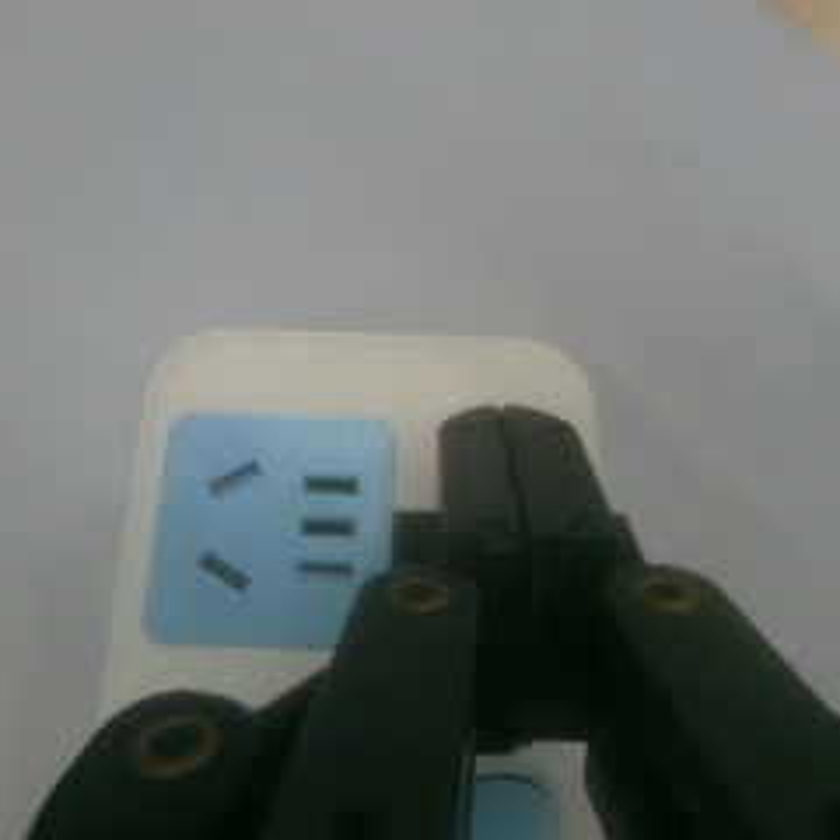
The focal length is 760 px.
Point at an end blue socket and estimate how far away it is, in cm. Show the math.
Location: (271, 526)
Opposite edges: (264, 645), (275, 415)
Size in the image = sqrt((275 - 264)^2 + (645 - 415)^2) = 230 px
True size: about 3.5 cm
Distance = focal length * true size / size in the image = 760 * 3.5 / 230 = 11.6 cm
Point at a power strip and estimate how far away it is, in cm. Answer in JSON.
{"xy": [218, 376], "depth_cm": 12.4}
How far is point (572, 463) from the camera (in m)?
0.091
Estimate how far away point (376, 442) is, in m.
0.121
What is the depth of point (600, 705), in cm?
7.4
